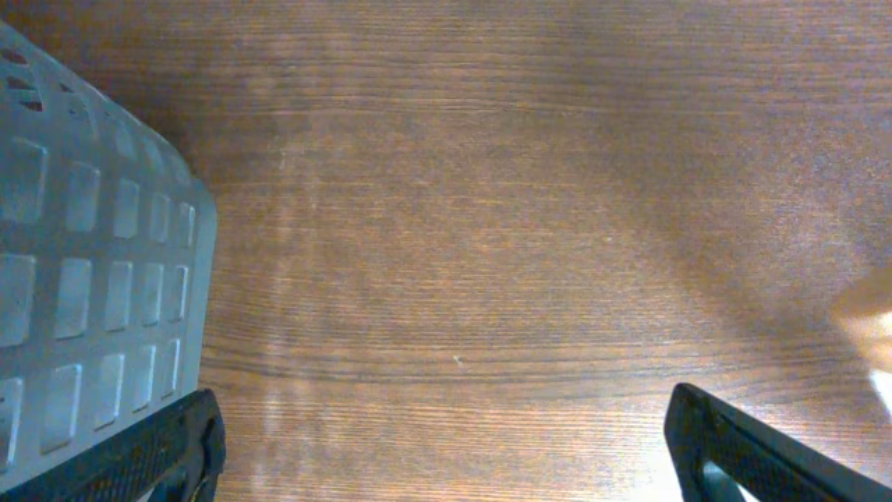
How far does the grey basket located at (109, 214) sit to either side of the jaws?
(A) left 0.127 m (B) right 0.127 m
A
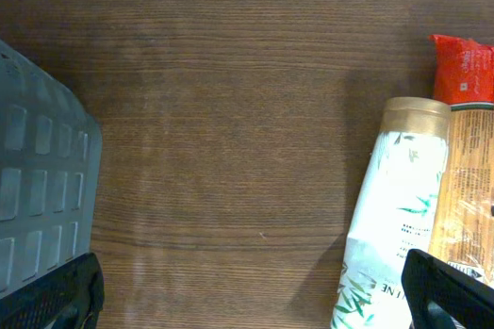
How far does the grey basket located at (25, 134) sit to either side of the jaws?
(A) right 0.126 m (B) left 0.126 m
B
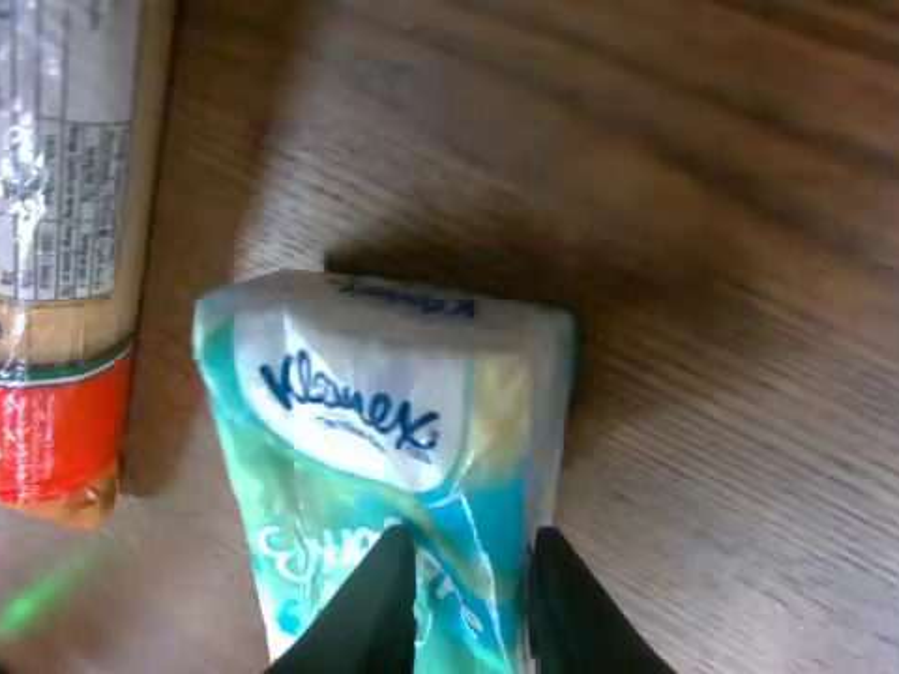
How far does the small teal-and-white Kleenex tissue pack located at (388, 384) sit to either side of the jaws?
left 0.010 m
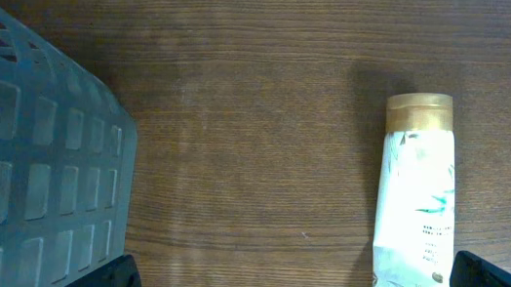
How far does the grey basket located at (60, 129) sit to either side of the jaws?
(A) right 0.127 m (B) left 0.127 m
B
